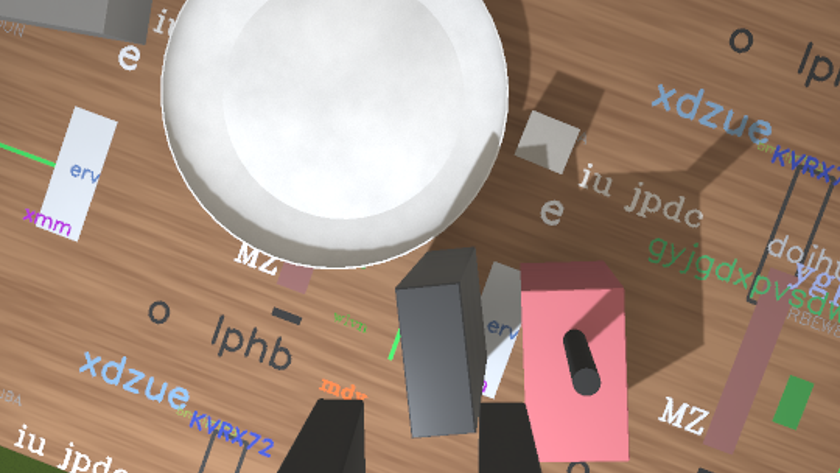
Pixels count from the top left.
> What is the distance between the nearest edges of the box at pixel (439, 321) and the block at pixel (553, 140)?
60 mm
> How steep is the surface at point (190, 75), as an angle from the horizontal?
35 degrees
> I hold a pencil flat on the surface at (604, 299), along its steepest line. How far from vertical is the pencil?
90 degrees
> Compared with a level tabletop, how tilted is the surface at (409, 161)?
0 degrees
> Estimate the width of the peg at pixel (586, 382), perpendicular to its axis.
11 mm
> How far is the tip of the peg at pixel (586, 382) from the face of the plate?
59 mm
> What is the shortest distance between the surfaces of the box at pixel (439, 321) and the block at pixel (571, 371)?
22 mm
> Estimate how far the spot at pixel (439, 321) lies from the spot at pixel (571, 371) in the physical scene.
63 mm
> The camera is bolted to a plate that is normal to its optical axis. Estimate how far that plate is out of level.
11 degrees
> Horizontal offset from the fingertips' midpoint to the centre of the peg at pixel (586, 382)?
60 mm
